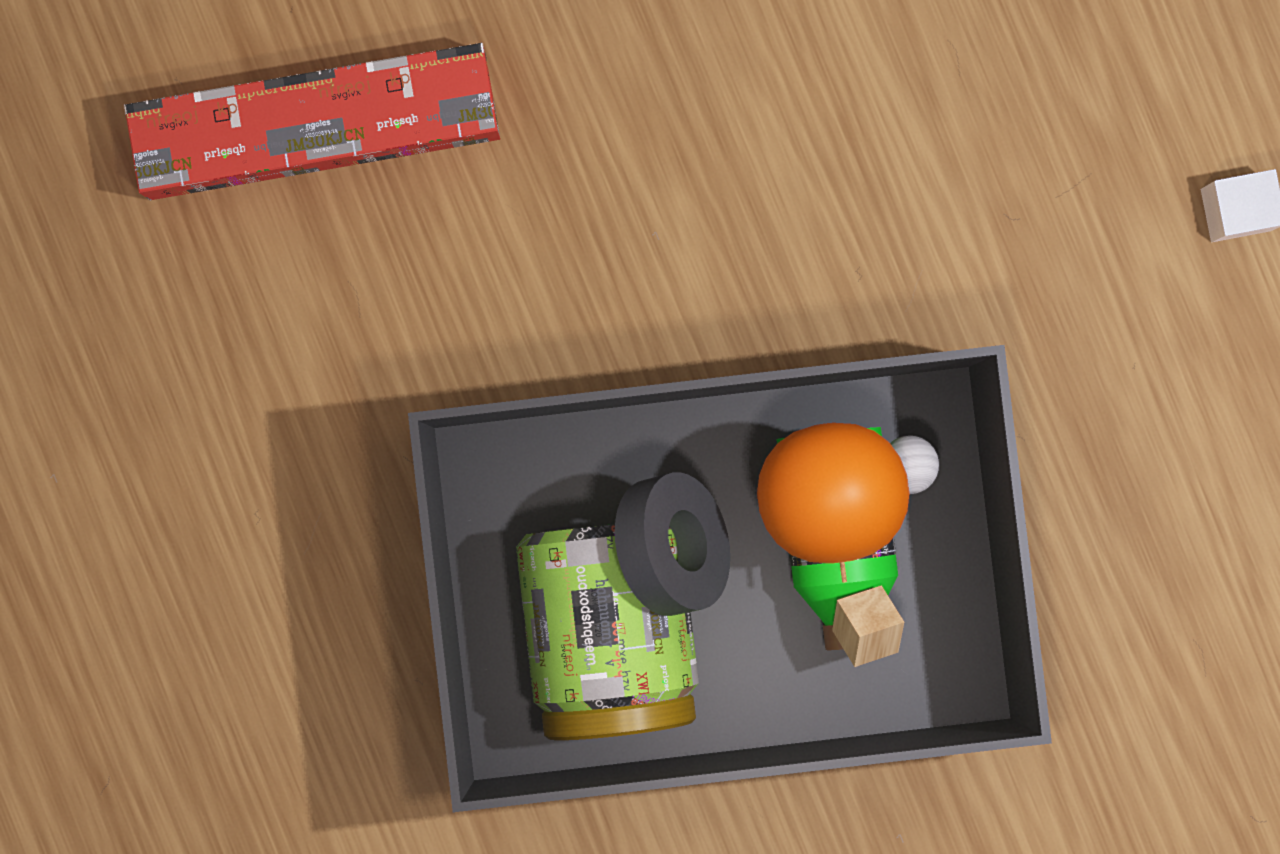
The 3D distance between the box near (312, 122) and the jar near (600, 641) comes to 1 ft.
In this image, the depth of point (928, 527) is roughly 5 ft.
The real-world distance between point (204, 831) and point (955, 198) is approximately 2 ft.
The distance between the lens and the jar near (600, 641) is 5 ft.
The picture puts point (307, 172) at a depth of 5 ft.
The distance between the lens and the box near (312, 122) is 5 ft.
